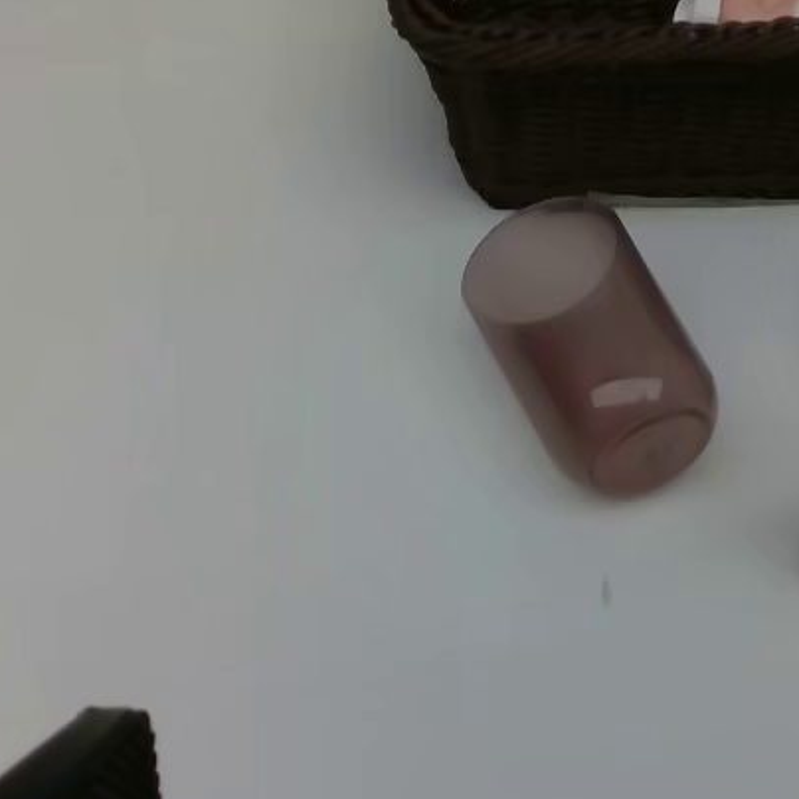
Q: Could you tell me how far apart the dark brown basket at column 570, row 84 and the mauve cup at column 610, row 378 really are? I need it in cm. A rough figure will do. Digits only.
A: 13
